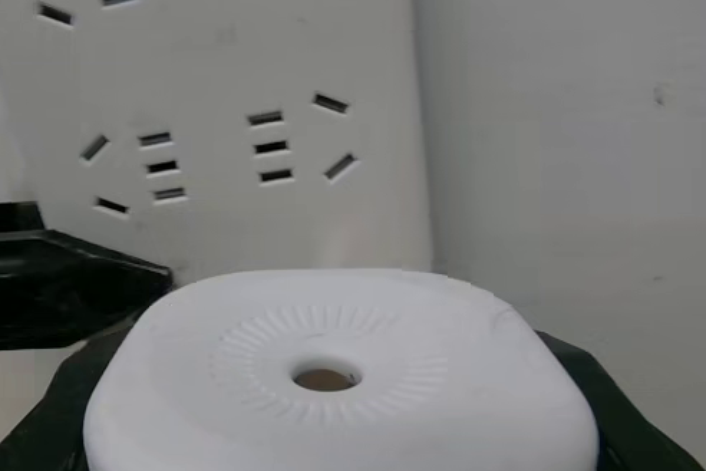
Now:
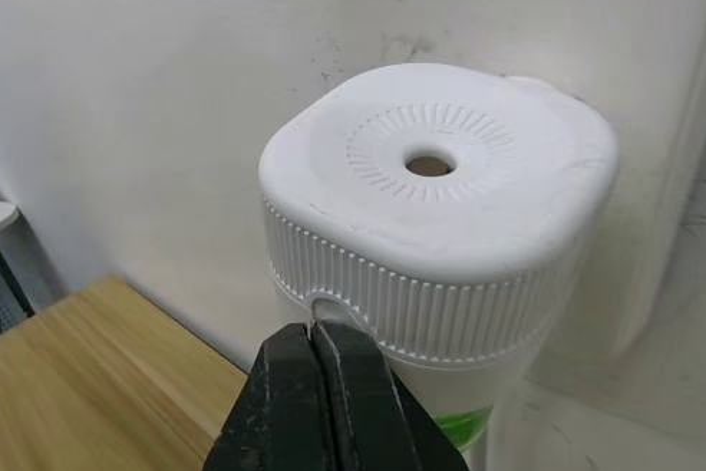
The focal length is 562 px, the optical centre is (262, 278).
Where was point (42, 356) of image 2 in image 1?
out of view
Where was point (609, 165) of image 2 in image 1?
moved
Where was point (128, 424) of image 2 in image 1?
out of view
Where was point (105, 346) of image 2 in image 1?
out of view
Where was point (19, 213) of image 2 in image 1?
out of view
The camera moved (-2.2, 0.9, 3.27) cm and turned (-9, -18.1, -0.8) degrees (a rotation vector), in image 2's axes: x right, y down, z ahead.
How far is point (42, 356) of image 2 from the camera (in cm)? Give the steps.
Same point in image 1: out of view, so can't triangulate
Estimated depth ~ 54.4 cm
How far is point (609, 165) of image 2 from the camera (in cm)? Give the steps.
Same point in image 1: it moved, so can't triangulate
Estimated depth ~ 9.1 cm
